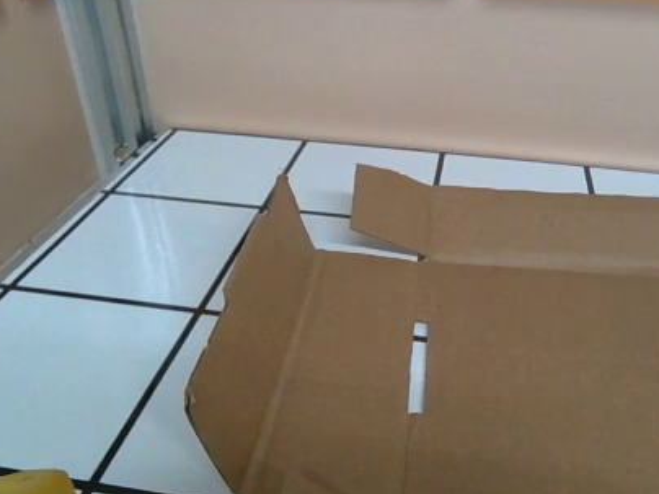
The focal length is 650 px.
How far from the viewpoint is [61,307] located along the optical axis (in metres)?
0.320

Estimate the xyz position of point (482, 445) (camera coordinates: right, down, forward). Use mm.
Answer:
(58, 76, 240)

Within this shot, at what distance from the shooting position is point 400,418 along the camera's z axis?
25.3 cm

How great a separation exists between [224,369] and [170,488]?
4.8 cm

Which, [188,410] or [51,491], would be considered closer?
[51,491]

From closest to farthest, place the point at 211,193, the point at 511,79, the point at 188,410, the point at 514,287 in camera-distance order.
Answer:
1. the point at 188,410
2. the point at 514,287
3. the point at 211,193
4. the point at 511,79

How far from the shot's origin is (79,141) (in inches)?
19.39

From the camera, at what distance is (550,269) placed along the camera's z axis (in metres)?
0.334

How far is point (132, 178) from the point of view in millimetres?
432

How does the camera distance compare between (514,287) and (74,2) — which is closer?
(514,287)

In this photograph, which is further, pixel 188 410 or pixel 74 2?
pixel 74 2

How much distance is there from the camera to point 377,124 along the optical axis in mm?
496

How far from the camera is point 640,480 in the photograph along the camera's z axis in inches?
8.78

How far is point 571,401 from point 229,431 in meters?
0.138

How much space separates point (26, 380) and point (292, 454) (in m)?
0.121

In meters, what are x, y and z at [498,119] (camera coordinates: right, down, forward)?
(0.125, -0.094, 0.471)

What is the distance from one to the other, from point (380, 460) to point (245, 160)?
266 millimetres

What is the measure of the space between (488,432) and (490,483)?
0.024 meters

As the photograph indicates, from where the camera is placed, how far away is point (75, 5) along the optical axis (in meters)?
0.466

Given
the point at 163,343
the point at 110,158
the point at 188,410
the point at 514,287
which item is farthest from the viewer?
the point at 110,158

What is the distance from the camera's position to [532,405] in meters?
0.256

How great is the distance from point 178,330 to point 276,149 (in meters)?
0.197

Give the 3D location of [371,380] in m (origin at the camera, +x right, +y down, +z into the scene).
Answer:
(0.018, 0.057, 0.271)
